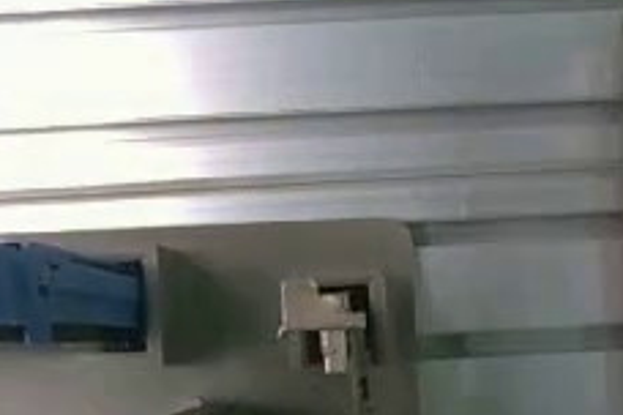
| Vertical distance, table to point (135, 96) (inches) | 0.0 |
